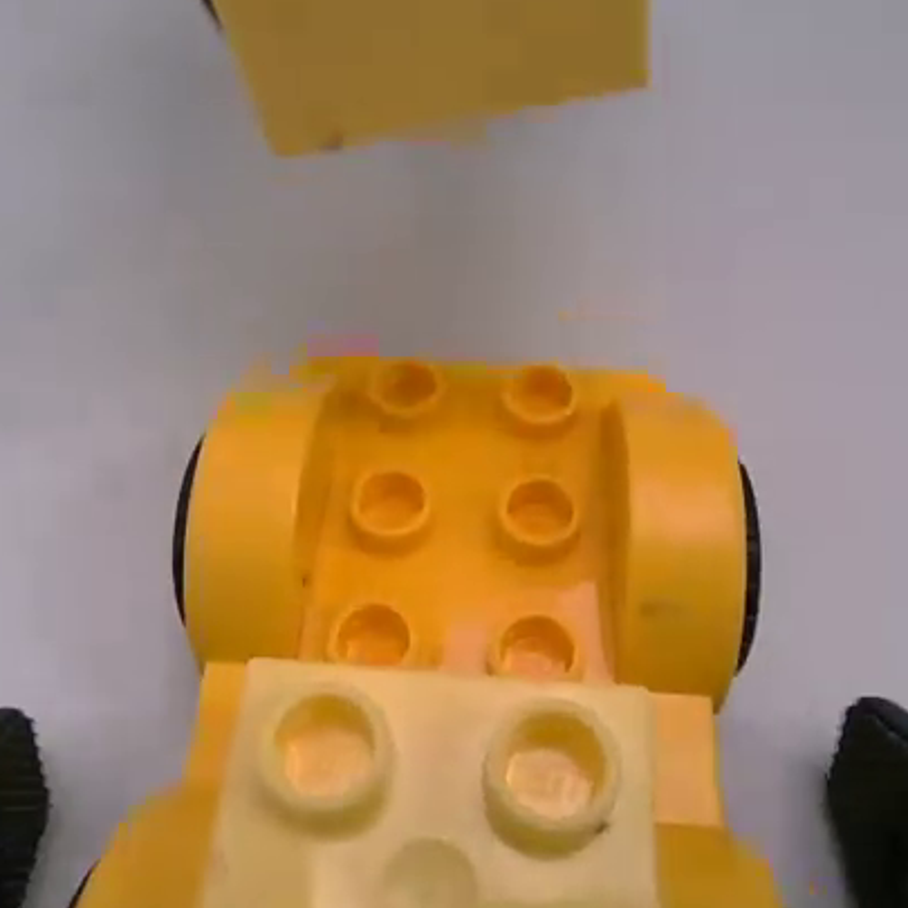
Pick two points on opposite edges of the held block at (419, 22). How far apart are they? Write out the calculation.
Actual span: about 3.7 cm
Endpoints: (216, 22), (649, 22)
Span in the image = 649 - 216 = 433 px
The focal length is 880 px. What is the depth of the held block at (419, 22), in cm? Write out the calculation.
Depth = focal length * actual span / span in the image = 880 * 3.7 / 433 = 7.5 cm
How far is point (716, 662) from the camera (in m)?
0.086
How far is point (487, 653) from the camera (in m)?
0.088
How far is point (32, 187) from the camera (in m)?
0.168
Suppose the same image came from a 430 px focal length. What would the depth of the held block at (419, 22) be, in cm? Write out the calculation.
Depth = focal length * actual span / span in the image = 430 * 3.7 / 433 = 3.7 cm
